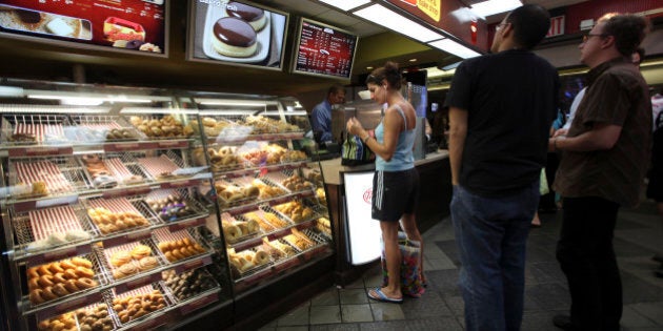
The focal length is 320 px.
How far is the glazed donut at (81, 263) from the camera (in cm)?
205.8
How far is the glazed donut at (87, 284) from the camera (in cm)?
192.8
